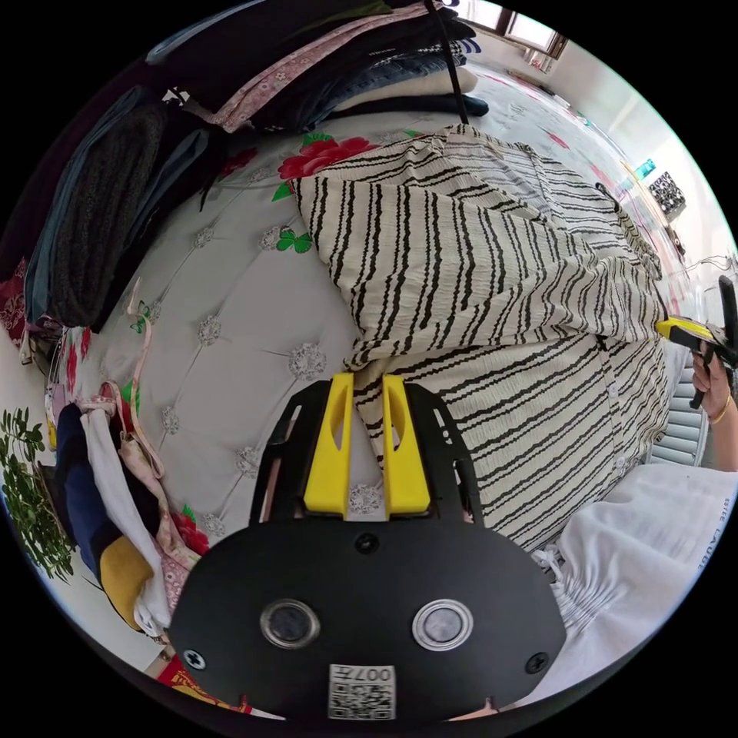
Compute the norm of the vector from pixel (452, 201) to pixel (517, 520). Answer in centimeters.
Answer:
Estimated: 33.2 centimeters.
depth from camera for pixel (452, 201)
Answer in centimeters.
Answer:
16.5 centimeters from the camera.
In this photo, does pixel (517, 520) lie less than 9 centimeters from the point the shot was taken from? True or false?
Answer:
false
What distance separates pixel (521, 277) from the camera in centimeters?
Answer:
16.1 centimeters from the camera.
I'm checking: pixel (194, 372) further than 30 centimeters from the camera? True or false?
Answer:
false
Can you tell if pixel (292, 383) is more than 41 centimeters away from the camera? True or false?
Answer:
false
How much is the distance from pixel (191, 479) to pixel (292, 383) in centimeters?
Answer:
About 17.7 centimeters.
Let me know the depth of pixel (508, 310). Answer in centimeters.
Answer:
Estimated at 16.4 centimeters.
